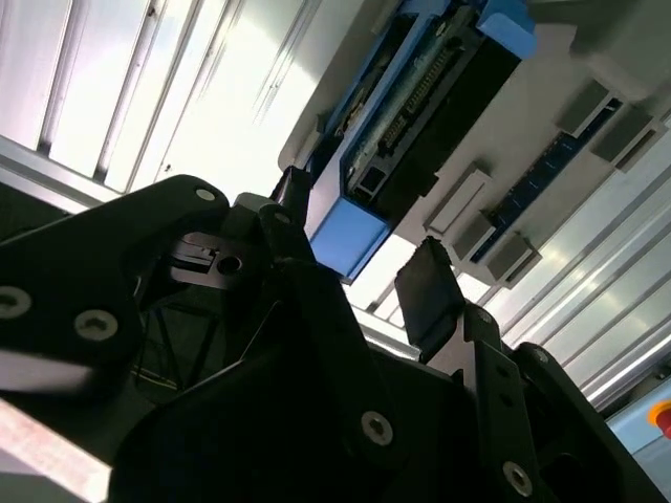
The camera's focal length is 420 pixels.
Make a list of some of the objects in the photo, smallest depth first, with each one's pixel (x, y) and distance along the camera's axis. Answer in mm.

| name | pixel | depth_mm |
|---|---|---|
| blue and black device | [435, 67] | 126 |
| red emergency stop button | [659, 415] | 380 |

